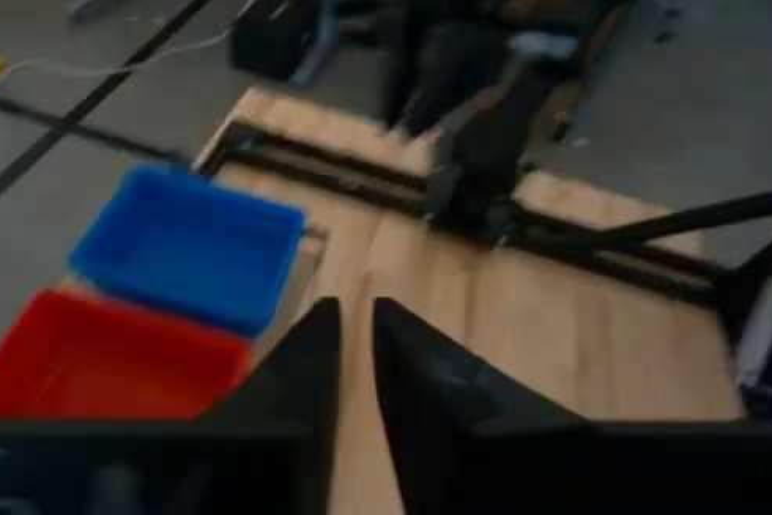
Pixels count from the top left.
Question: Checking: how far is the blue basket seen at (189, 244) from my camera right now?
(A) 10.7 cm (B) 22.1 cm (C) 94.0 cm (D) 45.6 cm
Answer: (D)

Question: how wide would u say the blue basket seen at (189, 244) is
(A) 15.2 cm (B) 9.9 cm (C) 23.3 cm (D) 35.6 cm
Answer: (A)

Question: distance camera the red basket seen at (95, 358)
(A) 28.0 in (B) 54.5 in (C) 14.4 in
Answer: (C)

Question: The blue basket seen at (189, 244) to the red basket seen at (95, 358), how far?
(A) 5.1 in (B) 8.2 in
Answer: (A)

